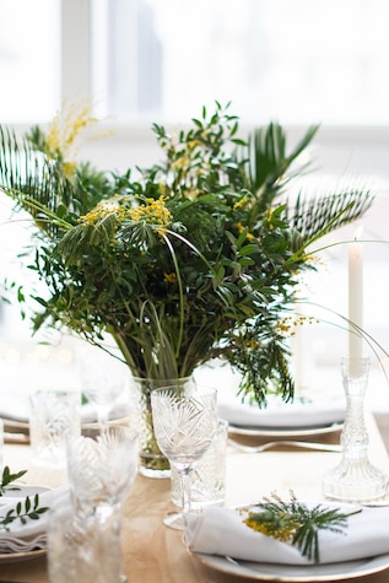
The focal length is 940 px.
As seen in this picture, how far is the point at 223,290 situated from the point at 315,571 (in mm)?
398

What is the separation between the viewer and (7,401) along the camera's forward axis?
1921 mm

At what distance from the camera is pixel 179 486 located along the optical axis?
54.9 inches

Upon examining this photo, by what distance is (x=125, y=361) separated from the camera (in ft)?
5.05

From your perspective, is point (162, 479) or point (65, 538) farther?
point (162, 479)

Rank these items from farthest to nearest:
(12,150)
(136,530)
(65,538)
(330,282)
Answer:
(330,282) > (12,150) > (136,530) > (65,538)

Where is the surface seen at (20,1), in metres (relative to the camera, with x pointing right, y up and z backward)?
(-0.51, 0.85, -2.72)

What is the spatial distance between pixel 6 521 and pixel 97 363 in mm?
577

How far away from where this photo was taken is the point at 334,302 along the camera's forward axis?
8.61 feet

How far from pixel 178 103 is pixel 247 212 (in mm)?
1282

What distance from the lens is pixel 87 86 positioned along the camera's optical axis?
2.65m

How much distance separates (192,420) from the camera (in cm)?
128

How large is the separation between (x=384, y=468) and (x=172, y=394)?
1.61 ft

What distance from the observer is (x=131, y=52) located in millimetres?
2672

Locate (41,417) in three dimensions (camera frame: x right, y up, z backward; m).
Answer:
(-0.27, -0.22, -1.64)

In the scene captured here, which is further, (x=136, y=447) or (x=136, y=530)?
(x=136, y=530)

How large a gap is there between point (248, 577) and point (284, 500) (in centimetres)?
32

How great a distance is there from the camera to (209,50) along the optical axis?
2.67 metres

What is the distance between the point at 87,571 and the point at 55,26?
80.4 inches

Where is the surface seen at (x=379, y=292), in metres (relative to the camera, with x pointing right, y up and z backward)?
(0.53, 0.00, -2.70)

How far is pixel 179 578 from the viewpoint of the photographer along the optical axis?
1.15 m

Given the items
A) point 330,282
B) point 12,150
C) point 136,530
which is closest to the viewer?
point 136,530
